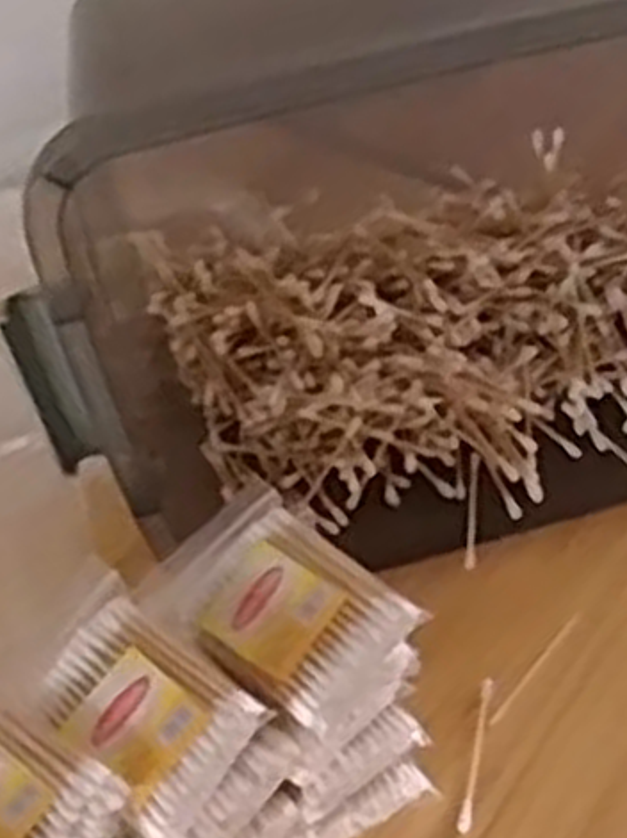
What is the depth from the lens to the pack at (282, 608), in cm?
48.8
